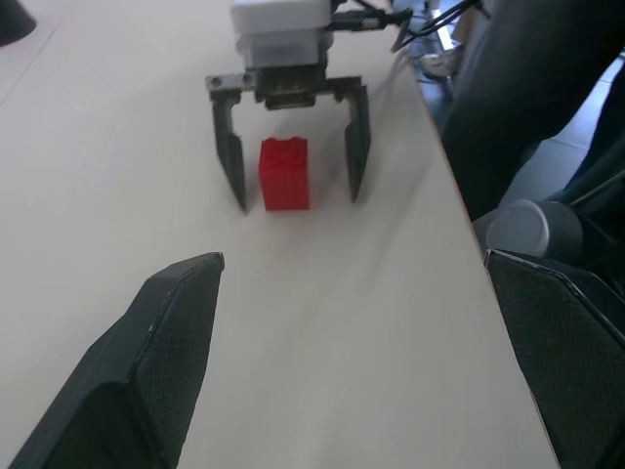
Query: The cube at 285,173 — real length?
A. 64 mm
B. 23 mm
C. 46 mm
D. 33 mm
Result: C
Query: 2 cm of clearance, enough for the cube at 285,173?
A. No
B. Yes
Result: A
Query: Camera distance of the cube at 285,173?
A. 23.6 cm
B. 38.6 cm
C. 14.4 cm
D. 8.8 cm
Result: A
